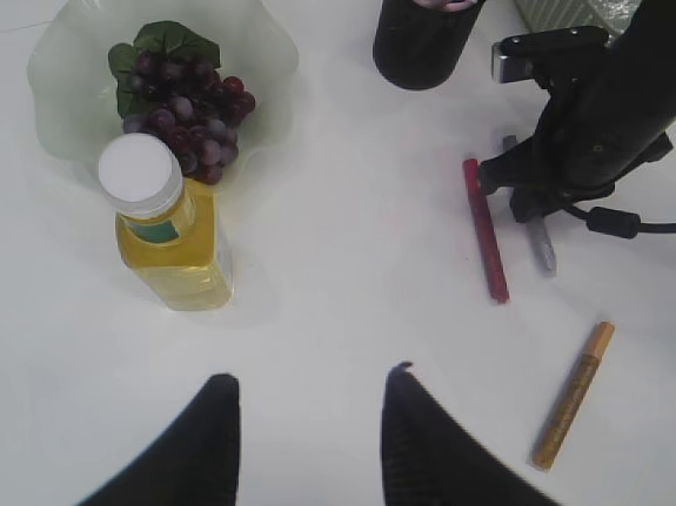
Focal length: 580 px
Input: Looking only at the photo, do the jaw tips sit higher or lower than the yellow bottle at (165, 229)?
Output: Lower.
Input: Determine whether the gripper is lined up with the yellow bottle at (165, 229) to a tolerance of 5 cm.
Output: Nope.
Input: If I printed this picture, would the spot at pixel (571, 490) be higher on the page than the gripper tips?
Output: Nope.
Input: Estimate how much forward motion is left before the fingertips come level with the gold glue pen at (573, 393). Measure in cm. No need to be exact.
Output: Approximately 28 cm.
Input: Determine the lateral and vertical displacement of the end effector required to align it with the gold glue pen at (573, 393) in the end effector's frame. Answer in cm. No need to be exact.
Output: Right by 21 cm, down by 18 cm.
